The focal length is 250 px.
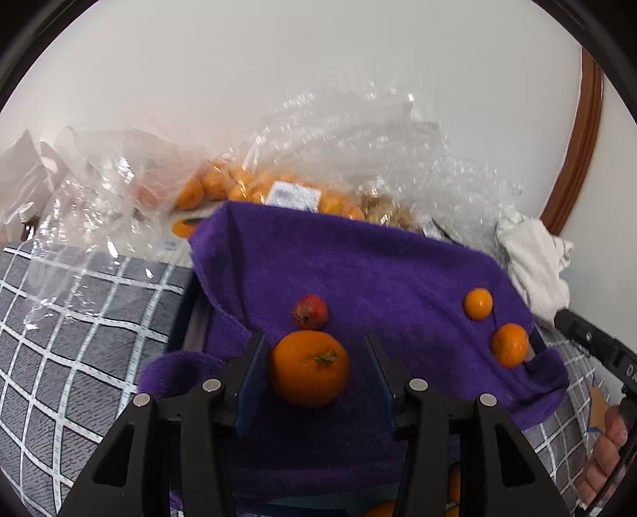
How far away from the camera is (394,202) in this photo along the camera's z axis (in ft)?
0.95

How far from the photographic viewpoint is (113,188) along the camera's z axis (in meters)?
0.16

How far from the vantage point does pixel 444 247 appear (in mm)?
248

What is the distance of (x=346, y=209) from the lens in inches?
10.82

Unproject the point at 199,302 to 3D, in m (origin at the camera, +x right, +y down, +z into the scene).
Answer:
(-0.068, 0.015, 0.132)

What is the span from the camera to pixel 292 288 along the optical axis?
0.19m

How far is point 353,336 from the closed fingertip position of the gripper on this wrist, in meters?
0.05

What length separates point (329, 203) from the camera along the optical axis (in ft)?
0.89

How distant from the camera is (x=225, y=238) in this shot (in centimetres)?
17.4

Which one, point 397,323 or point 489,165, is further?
point 489,165

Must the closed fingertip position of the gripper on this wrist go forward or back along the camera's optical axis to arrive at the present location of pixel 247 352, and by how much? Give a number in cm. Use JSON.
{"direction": "back", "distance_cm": 3.5}

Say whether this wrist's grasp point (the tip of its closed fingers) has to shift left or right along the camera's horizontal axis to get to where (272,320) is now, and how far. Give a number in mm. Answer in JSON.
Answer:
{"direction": "left", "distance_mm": 28}

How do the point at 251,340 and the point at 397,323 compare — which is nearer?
the point at 251,340

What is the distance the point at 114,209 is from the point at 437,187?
0.39 meters

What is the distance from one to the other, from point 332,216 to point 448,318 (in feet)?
0.48

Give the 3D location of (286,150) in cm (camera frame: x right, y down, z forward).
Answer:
(-3.6, -15.6, 27.3)

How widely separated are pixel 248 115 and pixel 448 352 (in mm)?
367

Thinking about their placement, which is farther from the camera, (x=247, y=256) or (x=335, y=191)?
(x=335, y=191)

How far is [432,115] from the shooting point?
294 millimetres

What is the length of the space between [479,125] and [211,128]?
0.45 meters

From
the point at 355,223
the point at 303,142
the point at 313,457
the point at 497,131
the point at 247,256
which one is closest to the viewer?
the point at 313,457

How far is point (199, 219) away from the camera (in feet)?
0.80

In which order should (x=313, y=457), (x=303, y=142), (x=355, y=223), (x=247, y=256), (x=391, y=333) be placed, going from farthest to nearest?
1. (x=303, y=142)
2. (x=355, y=223)
3. (x=247, y=256)
4. (x=391, y=333)
5. (x=313, y=457)

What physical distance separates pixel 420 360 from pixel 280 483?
13.4 centimetres

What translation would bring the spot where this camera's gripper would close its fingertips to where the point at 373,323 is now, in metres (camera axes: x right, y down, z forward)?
(0.045, 0.001, 0.050)

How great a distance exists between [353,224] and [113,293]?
21.7 centimetres

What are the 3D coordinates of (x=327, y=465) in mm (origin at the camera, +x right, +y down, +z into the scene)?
(7, 98, 99)
